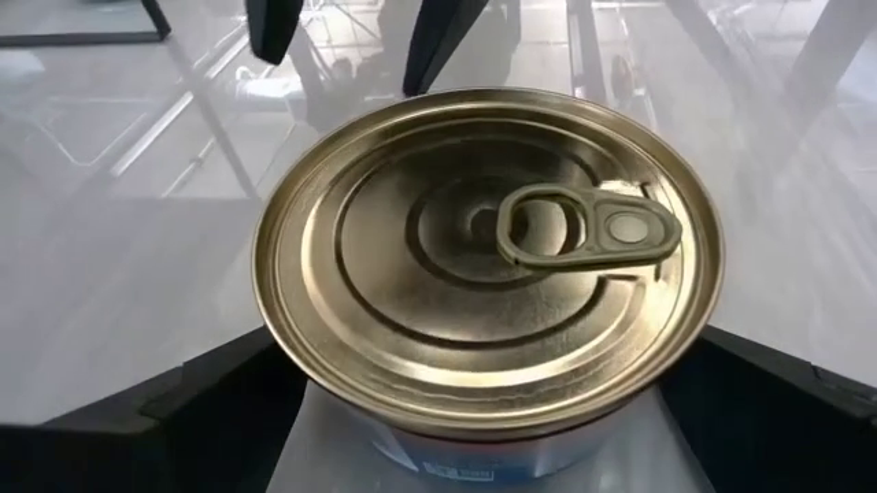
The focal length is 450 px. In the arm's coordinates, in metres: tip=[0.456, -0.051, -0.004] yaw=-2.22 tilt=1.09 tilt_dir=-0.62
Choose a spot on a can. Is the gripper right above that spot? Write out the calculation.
Can: at (488, 247)
Spot straight below the gripper: (483, 328)
Offset right in the image ≈ 0.001 m
Offset up in the image ≈ -0.004 m
Image right, in the arm's axes = (cos(yaw), sin(yaw)) = (cos(-2.22), sin(-2.22)) = (-0.605, -0.797)
Image up, in the arm's axes = (-sin(yaw), cos(yaw)) = (0.797, -0.605)
Move = offset right × image right + offset up × image up = 0.001 × (-0.605, -0.797) + (-0.004) × (0.797, -0.605) = (-0.004, 0.002) m
Target = tip + move = (0.456, -0.051) + (-0.004, 0.002) = (0.452, -0.049) m
Length of the move = √((-0.004)² + 0.002²) = 0.004 m
Lined up (within 0.02 m)? 0.004 < 0.02, so yes
